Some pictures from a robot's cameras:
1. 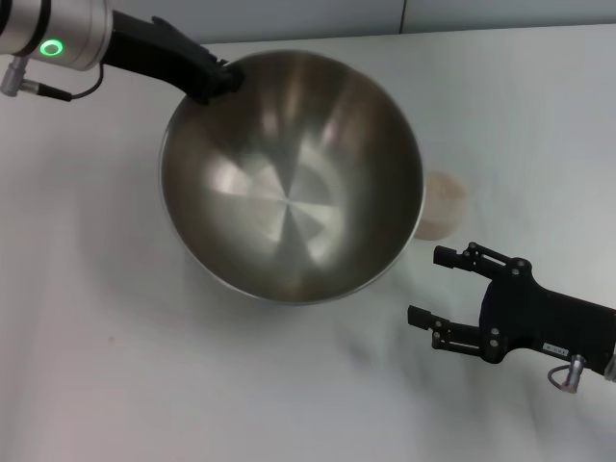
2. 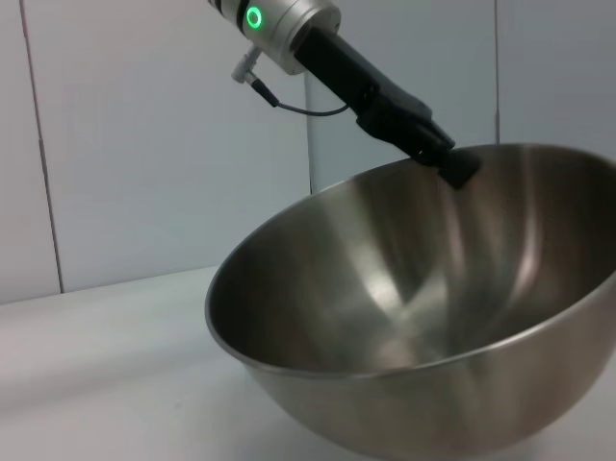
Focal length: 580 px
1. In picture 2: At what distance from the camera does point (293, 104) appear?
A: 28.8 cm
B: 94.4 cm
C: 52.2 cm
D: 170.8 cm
B
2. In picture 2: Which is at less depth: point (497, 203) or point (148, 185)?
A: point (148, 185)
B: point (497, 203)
B
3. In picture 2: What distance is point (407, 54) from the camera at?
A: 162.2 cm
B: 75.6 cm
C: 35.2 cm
B
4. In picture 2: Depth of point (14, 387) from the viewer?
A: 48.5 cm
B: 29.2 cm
A
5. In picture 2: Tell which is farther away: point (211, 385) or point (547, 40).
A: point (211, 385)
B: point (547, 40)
B
